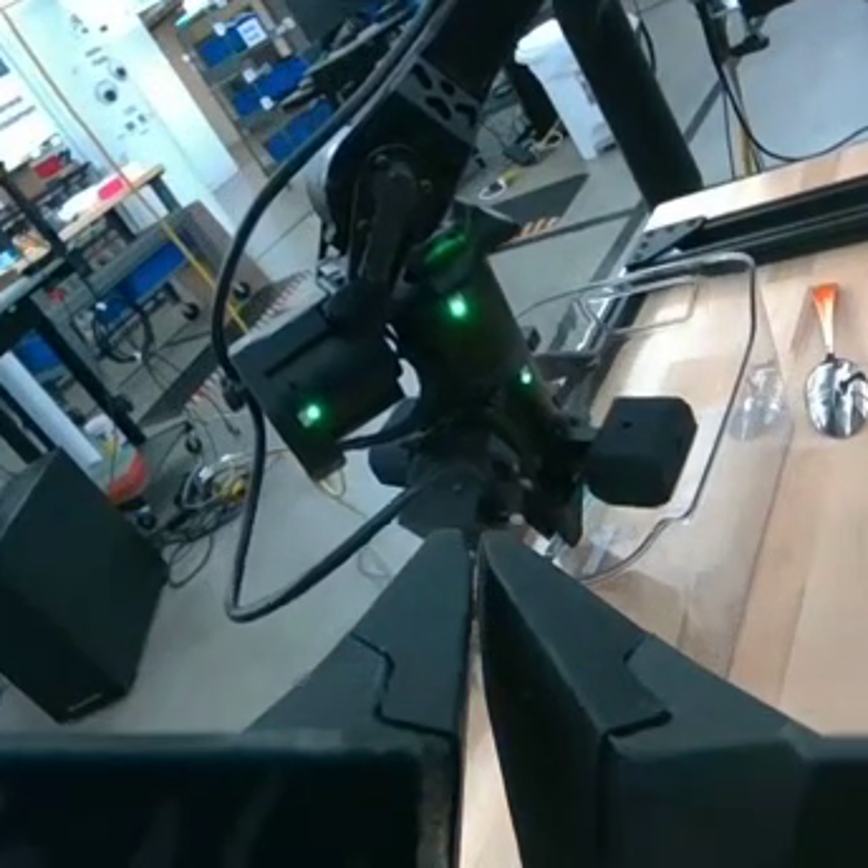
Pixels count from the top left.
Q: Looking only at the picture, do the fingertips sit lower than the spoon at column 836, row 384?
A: yes
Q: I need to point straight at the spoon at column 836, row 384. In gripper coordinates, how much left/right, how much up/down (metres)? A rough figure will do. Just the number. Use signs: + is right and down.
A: 0.25, 0.09
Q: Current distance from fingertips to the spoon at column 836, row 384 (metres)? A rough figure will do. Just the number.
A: 0.45
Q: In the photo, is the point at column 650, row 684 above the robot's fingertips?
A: no
